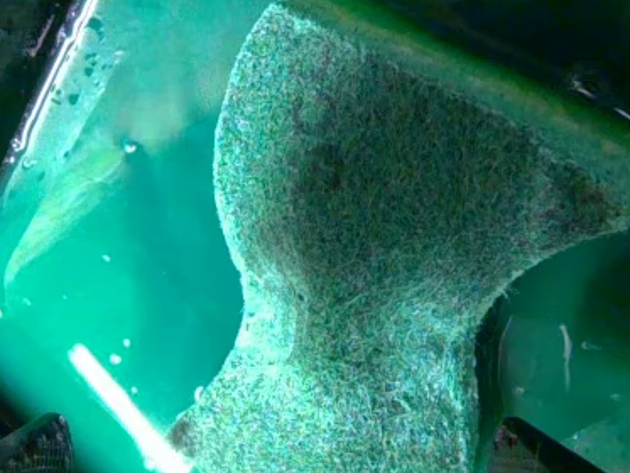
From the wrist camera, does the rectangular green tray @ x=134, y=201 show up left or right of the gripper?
The answer is left.
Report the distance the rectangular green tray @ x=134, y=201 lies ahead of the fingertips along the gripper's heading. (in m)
I'd say 0.069 m.
